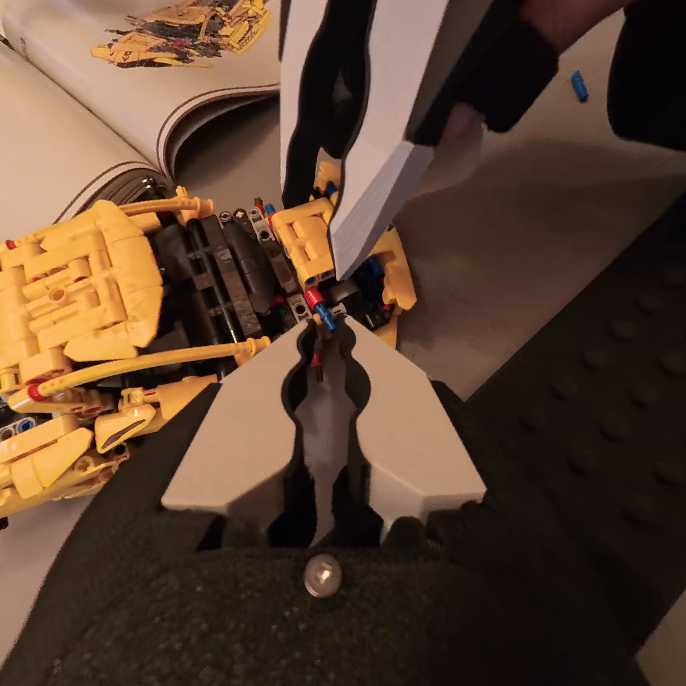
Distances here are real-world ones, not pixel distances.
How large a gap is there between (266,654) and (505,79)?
5.57 inches

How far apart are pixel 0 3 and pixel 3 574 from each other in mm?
443

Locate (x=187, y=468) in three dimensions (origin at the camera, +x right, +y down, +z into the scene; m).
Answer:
(-0.034, 0.027, 0.068)

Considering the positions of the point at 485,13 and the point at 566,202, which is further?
the point at 566,202

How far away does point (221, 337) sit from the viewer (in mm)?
138

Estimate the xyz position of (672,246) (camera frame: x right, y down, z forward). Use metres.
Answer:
(0.177, -0.052, 0.183)

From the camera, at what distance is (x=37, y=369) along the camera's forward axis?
0.106 metres

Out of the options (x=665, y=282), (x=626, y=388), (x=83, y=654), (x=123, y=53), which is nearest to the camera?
(x=83, y=654)

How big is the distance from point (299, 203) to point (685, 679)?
0.263 meters

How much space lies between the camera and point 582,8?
0.298 ft

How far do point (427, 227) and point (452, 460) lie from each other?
0.169 meters

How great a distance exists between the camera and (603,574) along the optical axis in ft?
0.410

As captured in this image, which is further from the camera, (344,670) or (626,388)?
(626,388)

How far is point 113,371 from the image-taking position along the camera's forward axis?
0.350ft

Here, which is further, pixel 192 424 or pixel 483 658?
pixel 192 424

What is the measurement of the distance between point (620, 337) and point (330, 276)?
144 mm

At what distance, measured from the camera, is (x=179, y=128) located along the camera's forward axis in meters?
0.201

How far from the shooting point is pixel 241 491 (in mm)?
64

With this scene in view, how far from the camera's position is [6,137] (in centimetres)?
19.5

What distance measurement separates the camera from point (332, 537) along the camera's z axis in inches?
5.57

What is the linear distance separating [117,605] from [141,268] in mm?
108

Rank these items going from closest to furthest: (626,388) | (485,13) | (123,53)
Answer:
(485,13), (626,388), (123,53)

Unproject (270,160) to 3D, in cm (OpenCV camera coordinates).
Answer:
(-5.1, -12.6, 22.4)
